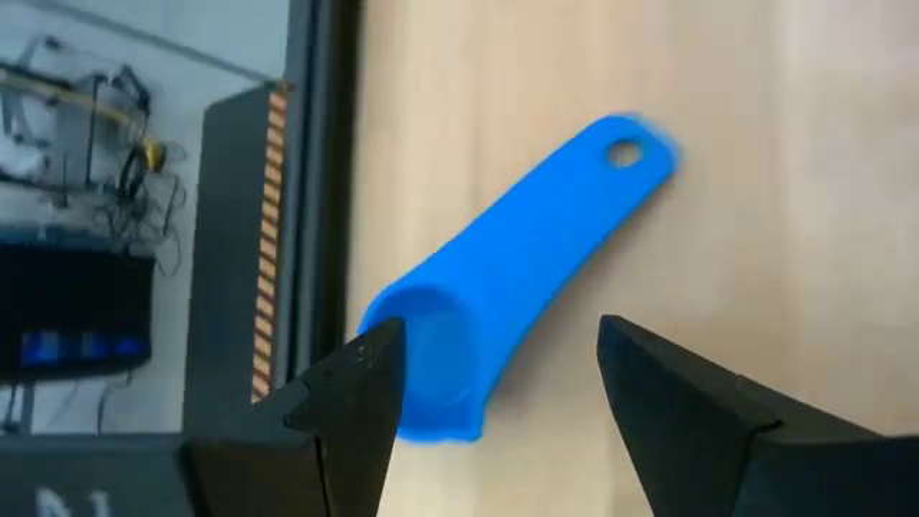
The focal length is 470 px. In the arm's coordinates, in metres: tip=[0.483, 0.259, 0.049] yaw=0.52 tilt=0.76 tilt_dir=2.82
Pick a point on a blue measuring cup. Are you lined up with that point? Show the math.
Blue measuring cup: at (532, 246)
Going straight down, the gripper lands at: (572, 346)
Error right in the picture ≈ -0.002 m
Error up in the picture ≈ 0.027 m
Picture right, in the arm's axes = (cos(yaw), sin(yaw)) = (cos(0.52), sin(0.52)) = (0.868, 0.497)
Picture up, in the arm's axes = (-sin(yaw), cos(yaw)) = (-0.497, 0.868)
Move = error right × picture right + error up × picture up = -0.002 × (0.868, 0.497) + 0.027 × (-0.497, 0.868) = (-0.015, 0.022) m
Target = tip + move = (0.483, 0.259) + (-0.015, 0.022) = (0.468, 0.281) m
Distance to move = √((-0.015)² + 0.022²) = 0.027 m
Lined up (within 0.02 m)? 0.027 ≥ 0.02, so no
